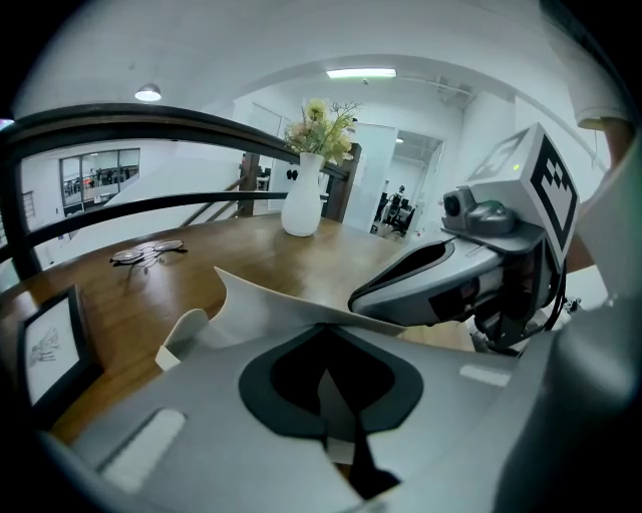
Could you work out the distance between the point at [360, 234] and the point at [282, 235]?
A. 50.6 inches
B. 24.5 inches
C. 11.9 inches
C.
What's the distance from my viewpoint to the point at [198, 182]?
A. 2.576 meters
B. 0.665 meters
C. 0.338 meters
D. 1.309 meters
D.
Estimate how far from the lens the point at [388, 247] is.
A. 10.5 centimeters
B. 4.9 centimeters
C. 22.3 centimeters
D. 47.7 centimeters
D.
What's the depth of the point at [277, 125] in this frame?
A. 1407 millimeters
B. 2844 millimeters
B.
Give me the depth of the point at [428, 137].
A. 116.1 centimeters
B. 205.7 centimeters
B.
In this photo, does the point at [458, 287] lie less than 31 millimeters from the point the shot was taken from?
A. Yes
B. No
B.
